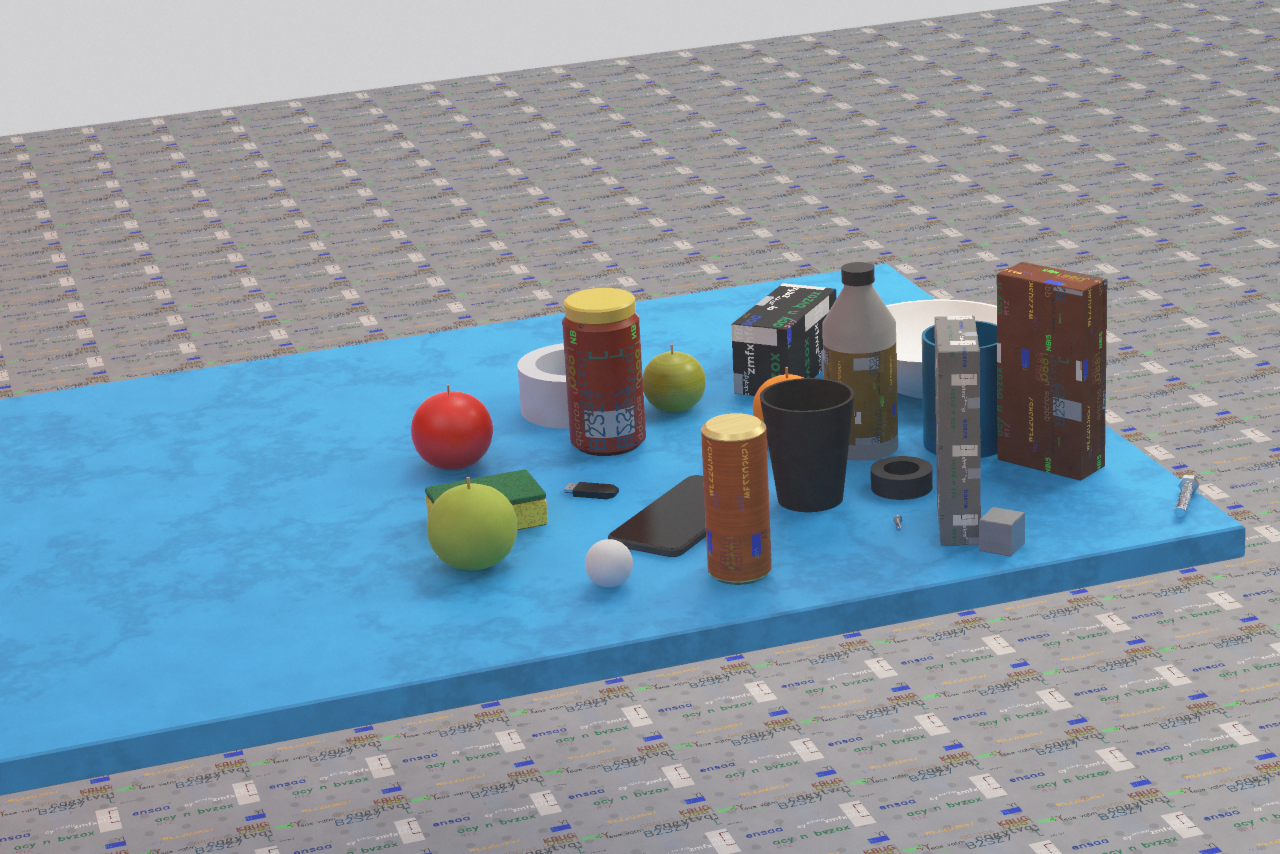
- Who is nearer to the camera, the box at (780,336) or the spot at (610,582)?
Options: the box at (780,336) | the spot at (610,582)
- the spot at (610,582)
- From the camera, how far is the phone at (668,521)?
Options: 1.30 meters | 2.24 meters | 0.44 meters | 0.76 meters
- 2.24 meters
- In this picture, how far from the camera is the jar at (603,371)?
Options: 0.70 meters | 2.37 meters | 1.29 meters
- 2.37 meters
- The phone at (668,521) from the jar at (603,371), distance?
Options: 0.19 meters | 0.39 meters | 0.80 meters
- 0.19 meters
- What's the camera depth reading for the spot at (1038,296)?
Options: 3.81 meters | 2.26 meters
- 2.26 meters
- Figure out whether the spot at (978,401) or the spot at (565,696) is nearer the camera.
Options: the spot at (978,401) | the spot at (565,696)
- the spot at (978,401)
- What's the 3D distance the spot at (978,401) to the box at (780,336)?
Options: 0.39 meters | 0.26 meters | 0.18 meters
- 0.39 meters
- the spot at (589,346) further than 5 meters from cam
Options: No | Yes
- No
